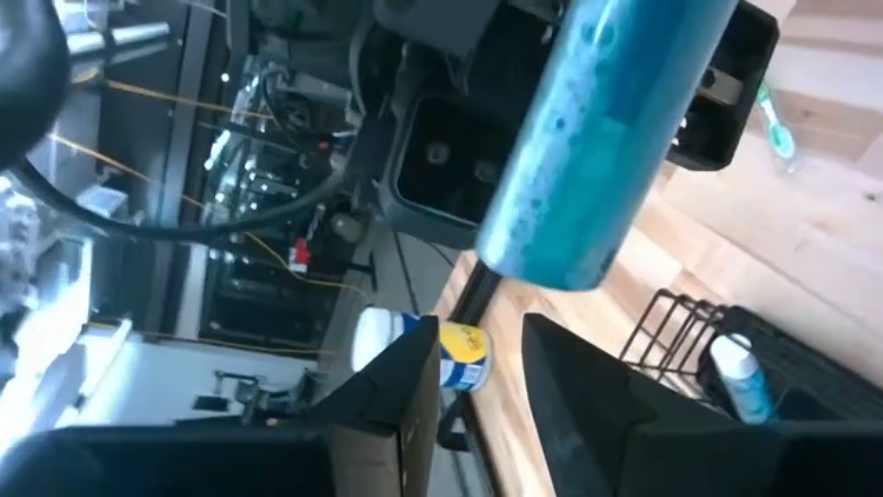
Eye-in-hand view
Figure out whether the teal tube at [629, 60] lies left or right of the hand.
Right, as far as I can tell.
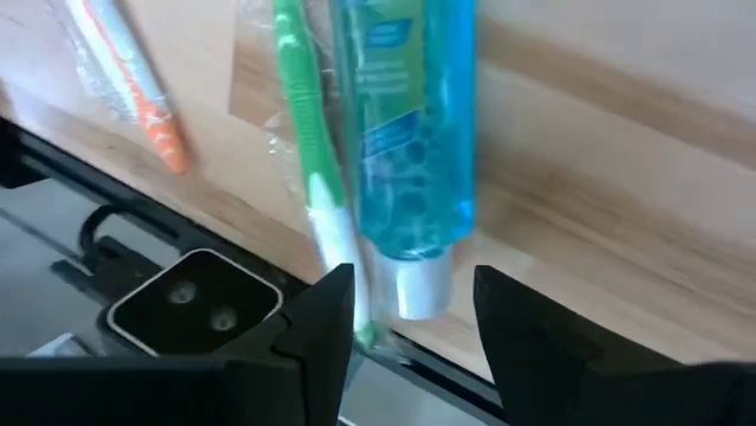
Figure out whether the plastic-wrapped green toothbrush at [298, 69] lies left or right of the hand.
Left, as far as I can tell.
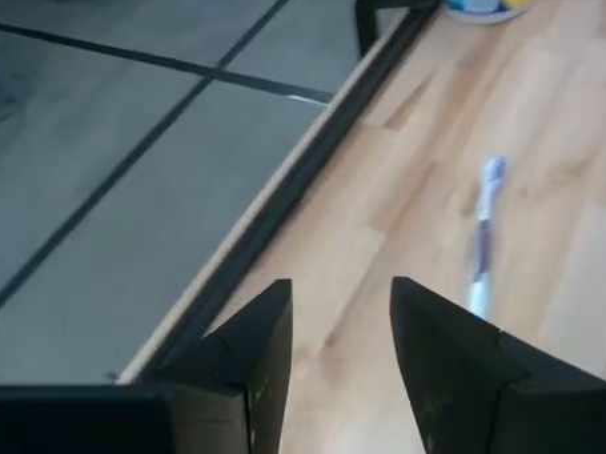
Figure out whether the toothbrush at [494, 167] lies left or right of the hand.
Right, as far as I can tell.
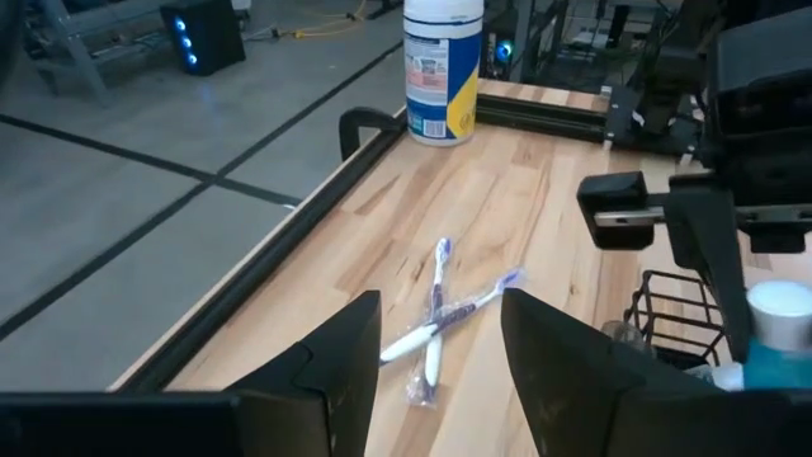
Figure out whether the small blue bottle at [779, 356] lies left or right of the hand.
Right, as far as I can tell.
